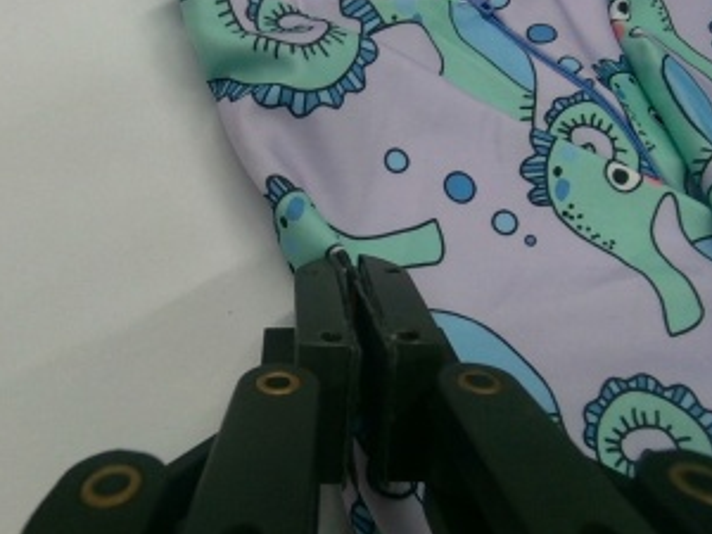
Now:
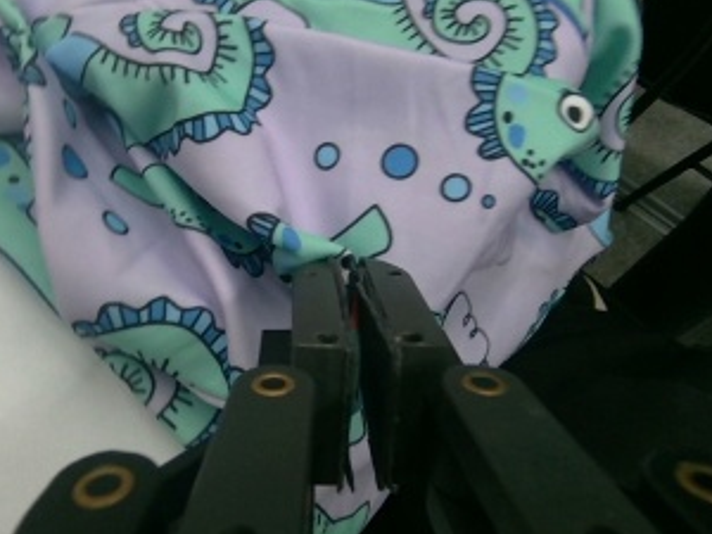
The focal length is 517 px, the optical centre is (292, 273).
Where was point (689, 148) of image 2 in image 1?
out of view
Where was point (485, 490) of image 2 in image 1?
on the gripper
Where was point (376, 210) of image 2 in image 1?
moved
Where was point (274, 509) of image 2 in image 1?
on the gripper
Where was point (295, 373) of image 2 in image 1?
on the gripper
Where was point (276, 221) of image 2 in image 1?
moved
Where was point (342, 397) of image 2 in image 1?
on the gripper
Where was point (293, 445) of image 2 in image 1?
on the gripper
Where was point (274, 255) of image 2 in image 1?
moved
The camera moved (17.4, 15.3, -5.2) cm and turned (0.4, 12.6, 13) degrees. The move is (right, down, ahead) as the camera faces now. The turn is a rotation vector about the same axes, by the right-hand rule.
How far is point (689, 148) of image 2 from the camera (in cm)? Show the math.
Same point in image 1: out of view, so can't triangulate
Estimated depth: about 105.3 cm
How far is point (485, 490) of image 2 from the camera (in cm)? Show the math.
Same point in image 1: it moves with the camera, so can't triangulate
Estimated depth: about 5.4 cm
